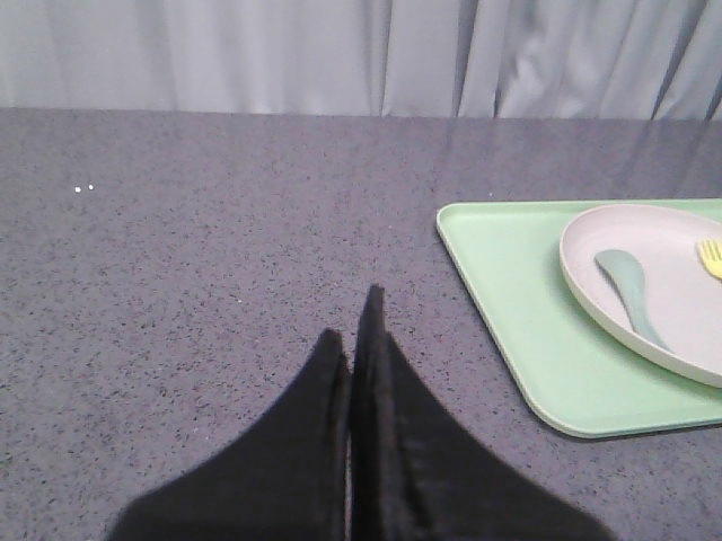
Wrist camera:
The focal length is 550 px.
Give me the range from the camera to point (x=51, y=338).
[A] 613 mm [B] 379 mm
[B]
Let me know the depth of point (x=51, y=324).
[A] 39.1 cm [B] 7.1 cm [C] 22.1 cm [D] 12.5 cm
[A]
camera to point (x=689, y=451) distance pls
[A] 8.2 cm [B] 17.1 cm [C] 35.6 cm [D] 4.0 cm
[C]
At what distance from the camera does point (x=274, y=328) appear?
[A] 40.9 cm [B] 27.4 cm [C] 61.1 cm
[A]
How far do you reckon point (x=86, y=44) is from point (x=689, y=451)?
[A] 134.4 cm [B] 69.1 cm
[B]
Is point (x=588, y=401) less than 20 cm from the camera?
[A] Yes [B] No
[B]
